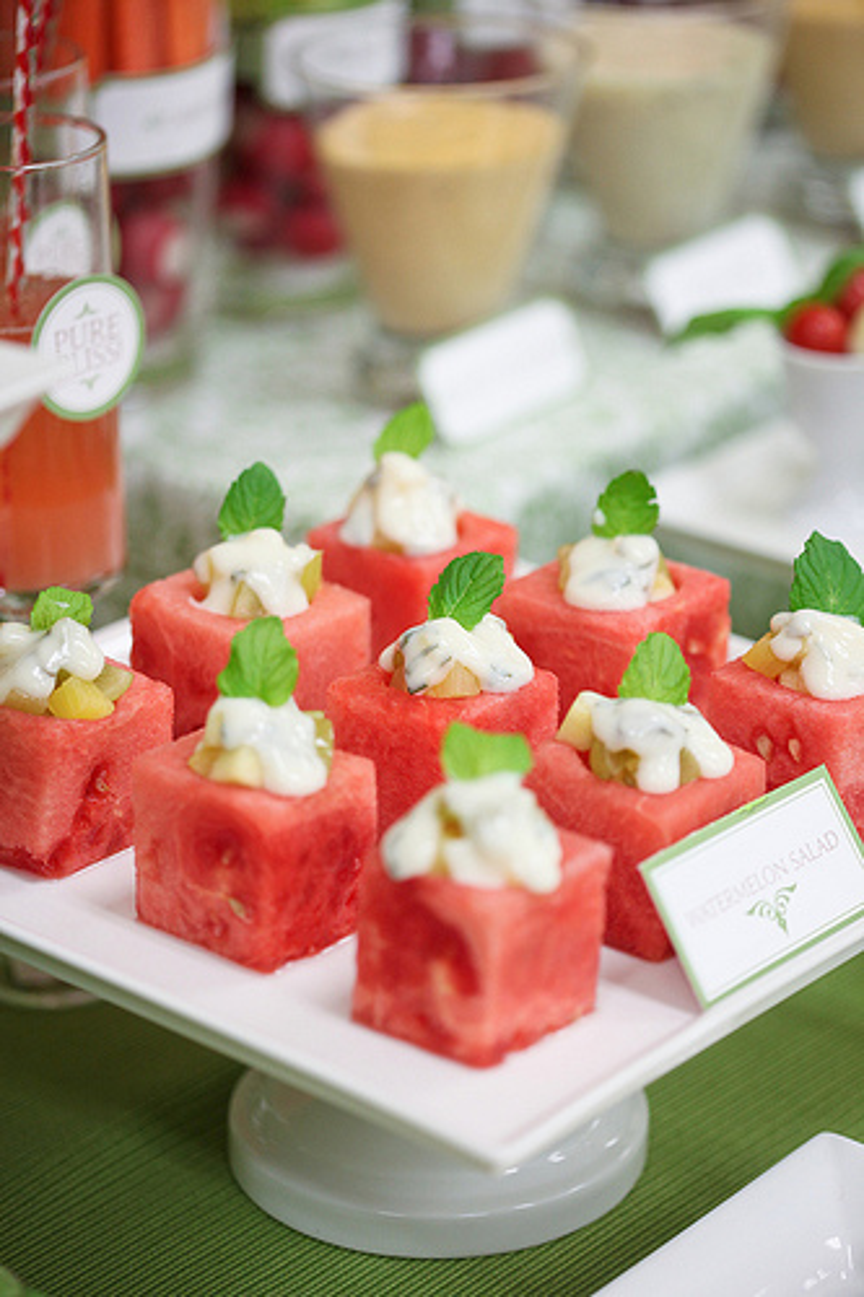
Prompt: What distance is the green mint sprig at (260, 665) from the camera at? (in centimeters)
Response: 71.4

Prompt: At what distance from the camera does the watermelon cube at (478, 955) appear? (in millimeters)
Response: 670

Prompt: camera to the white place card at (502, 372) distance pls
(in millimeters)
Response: 1032

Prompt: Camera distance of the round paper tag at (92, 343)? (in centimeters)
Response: 81.3

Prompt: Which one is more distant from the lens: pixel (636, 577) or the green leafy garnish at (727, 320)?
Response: green leafy garnish at (727, 320)

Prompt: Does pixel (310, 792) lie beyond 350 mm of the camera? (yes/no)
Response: yes

